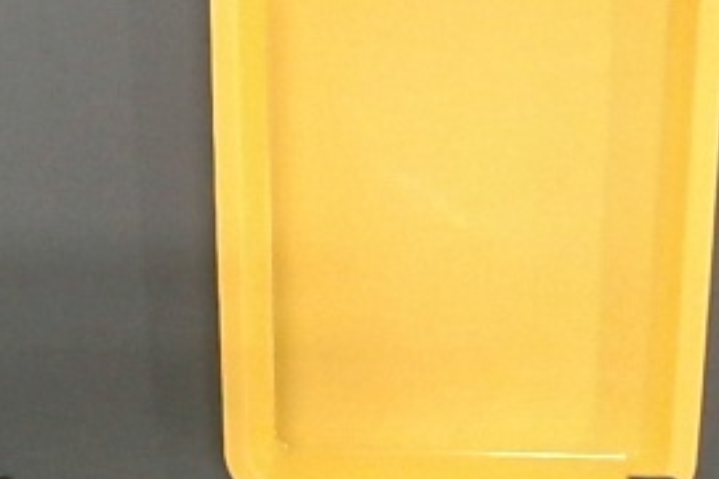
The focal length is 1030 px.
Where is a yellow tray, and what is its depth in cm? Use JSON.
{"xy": [470, 211], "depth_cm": 57.5}
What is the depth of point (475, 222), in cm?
57.6
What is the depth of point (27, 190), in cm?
59.1
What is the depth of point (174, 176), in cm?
58.3
